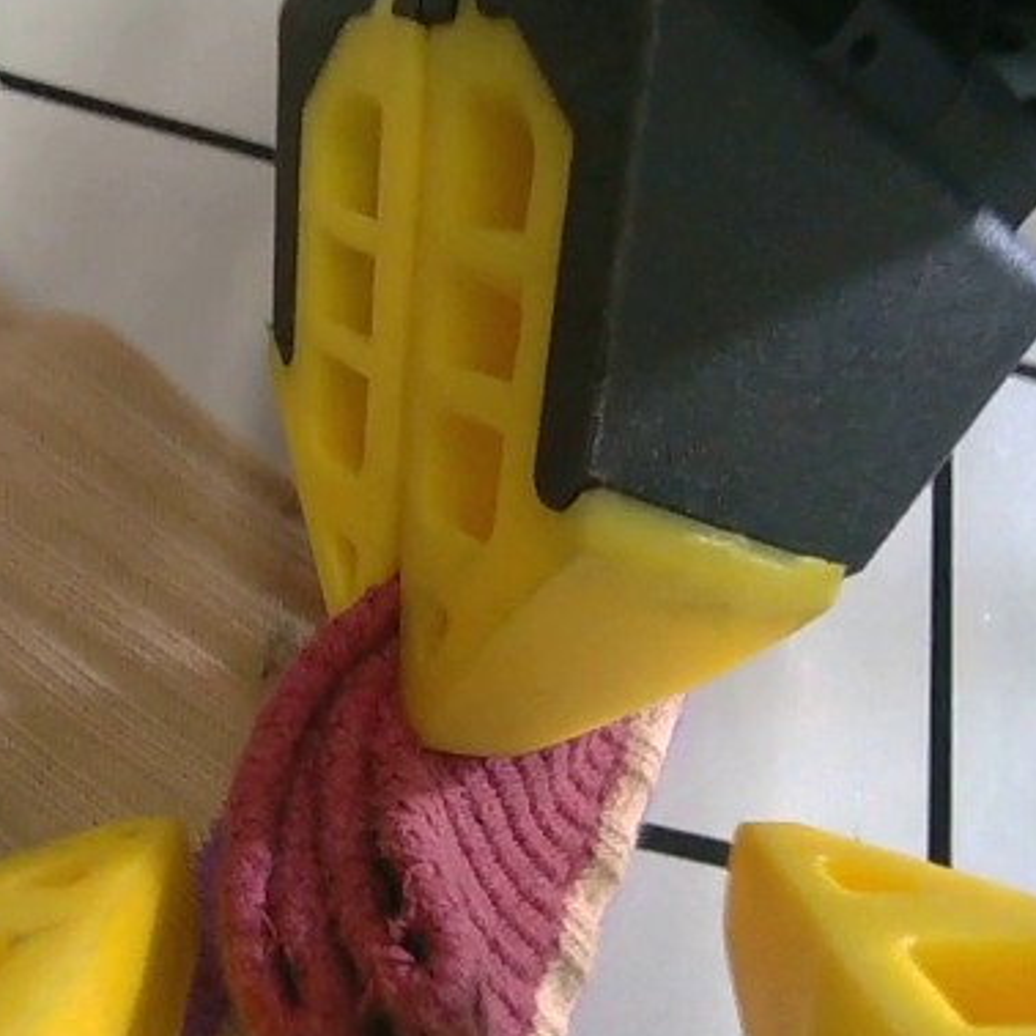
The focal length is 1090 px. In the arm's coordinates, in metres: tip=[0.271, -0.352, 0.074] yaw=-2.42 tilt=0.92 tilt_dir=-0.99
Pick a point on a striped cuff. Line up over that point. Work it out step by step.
Striped cuff: at (396, 886)
Going straight down, the gripper lands at: (460, 875)
Offset right in the picture ≈ -0.006 m
Offset up in the picture ≈ -0.001 m
Picture right, in the arm's axes = (cos(yaw), sin(yaw)) = (cos(-2.42), sin(-2.42)) = (-0.751, -0.661)
Picture up, in the arm's axes = (-sin(yaw), cos(yaw)) = (0.661, -0.751)
Move = offset right × picture right + offset up × picture up = -0.006 × (-0.751, -0.661) + (-0.001) × (0.661, -0.751) = (0.004, 0.005) m
New position = tip + move = (0.271, -0.352) + (0.004, 0.005) = (0.275, -0.347) m
Length of the move = √(0.004² + 0.005²) = 0.006 m
Lined up before the move (within 0.02 m)? 0.006 < 0.02, so yes
